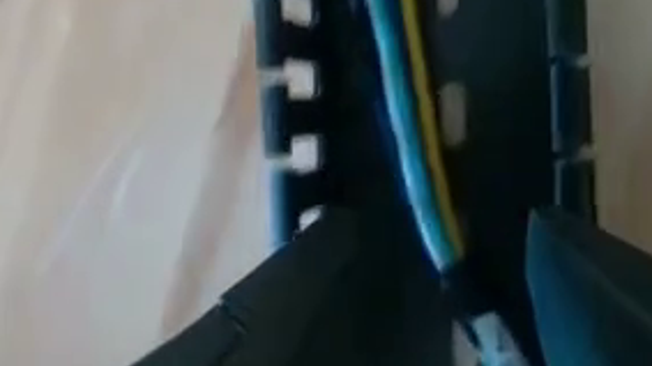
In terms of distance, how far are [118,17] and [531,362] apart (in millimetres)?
124

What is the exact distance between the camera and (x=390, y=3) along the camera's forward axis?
0.15 m

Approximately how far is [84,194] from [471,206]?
0.319ft

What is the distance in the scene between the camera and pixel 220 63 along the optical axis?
17.7cm

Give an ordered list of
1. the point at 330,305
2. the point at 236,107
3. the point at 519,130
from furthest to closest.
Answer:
the point at 236,107, the point at 519,130, the point at 330,305

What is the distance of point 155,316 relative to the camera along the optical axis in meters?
0.19

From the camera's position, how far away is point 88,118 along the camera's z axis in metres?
0.19

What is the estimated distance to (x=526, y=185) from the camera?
151 mm

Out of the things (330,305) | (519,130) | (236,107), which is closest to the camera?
(330,305)

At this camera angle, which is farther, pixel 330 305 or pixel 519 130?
pixel 519 130

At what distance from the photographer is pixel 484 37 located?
0.15 m

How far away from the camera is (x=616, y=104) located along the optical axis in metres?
0.15

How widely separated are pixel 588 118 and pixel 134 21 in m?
0.11

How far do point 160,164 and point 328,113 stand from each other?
4.9cm

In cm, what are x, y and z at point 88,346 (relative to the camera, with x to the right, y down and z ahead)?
(-5.9, 4.0, 19.6)

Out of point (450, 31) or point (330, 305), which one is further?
point (450, 31)

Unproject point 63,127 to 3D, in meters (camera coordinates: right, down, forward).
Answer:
(-0.065, -0.014, 0.190)

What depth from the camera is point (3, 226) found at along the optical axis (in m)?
0.20

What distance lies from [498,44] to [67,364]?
134 millimetres

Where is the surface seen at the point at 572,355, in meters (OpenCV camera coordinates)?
(0.029, 0.020, 0.087)

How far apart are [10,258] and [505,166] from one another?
0.13 meters

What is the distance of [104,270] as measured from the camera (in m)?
0.19
